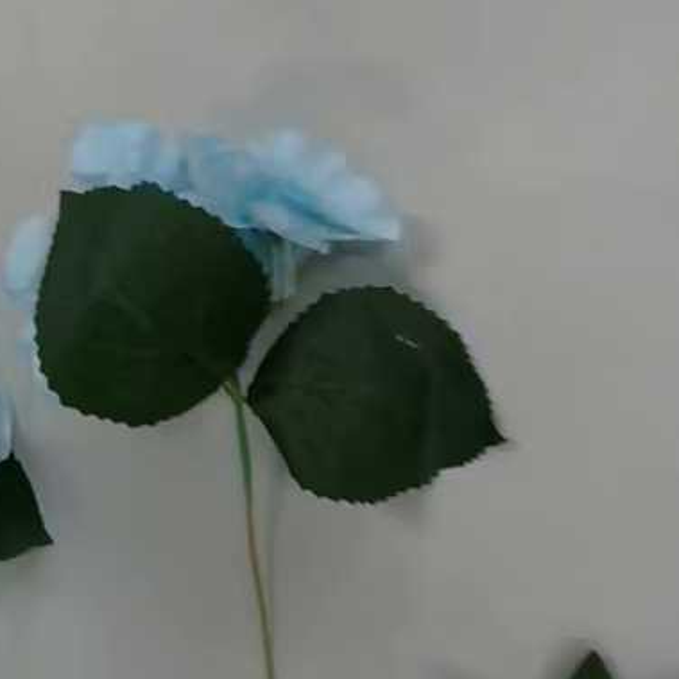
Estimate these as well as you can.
* **the stem at pixel (246,461) compared to the serrated green leaf at pixel (144,301), nearer:** The serrated green leaf.
* **true width of the serrated green leaf at pixel (144,301):** 8.1cm.
* **the serrated green leaf at pixel (144,301) → the stem at pixel (246,461) length:** 11.0cm.
